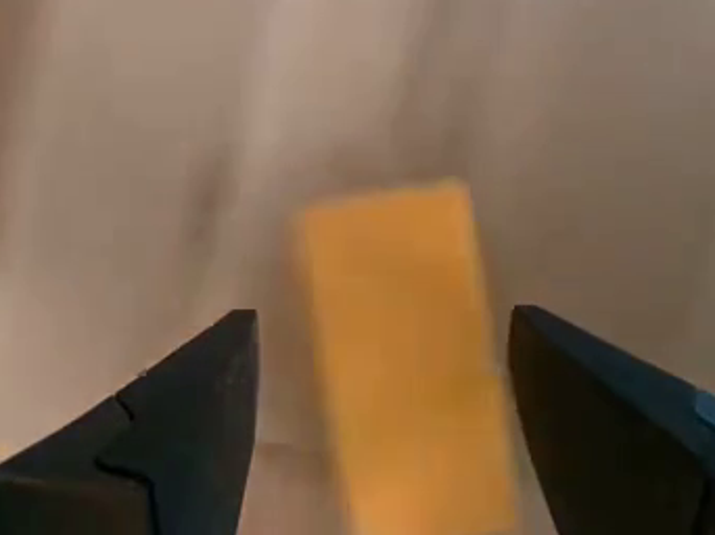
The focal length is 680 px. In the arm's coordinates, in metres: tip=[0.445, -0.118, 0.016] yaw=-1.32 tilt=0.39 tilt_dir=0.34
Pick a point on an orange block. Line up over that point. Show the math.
Orange block: at (408, 366)
Going straight down, the gripper lands at: (386, 330)
Gap right in the picture ~ 0.004 m
Gap up in the picture ~ -0.006 m
Picture right, in the arm's axes = (cos(yaw), sin(yaw)) = (cos(-1.32), sin(-1.32)) = (0.248, -0.969)
Picture up, in the arm's axes = (-sin(yaw), cos(yaw)) = (0.969, 0.248)
Move = gap right * picture right + gap up * picture up = 0.004 * (0.248, -0.969) + (-0.006) * (0.969, 0.248) = (-0.005, -0.005) m
New position = tip + move = (0.445, -0.118) + (-0.005, -0.005) = (0.440, -0.123) m
Length of the move = sqrt((-0.005)**2 + (-0.005)**2) = 0.007 m
Lined up before moving (within 0.02 m)? 0.007 < 0.02, so yes
